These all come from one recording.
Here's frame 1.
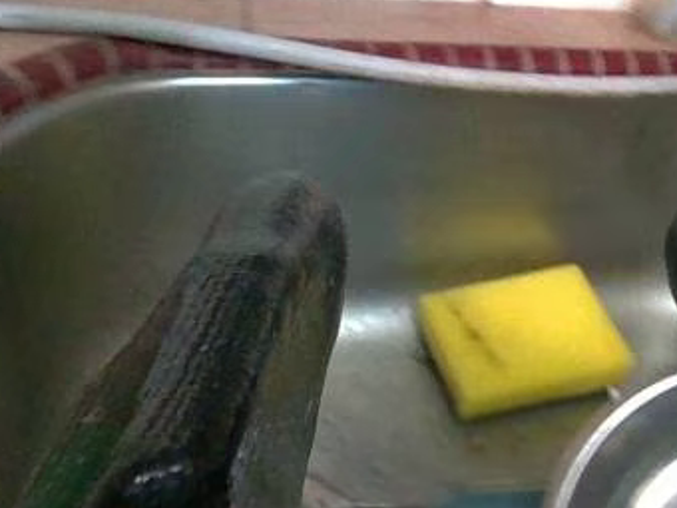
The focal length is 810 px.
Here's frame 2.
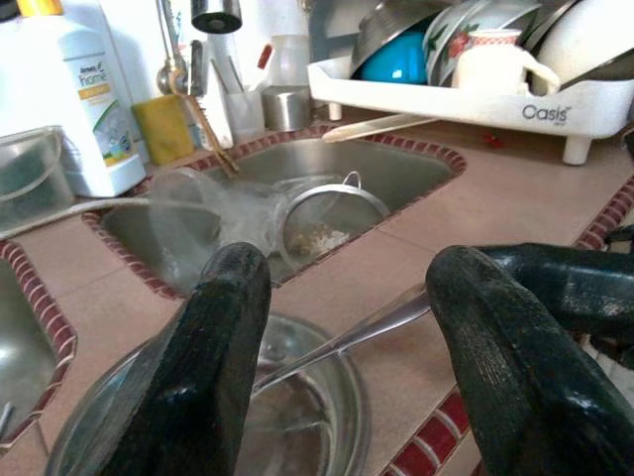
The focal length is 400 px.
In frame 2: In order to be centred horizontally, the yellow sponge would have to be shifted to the right.
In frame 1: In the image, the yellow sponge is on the right.
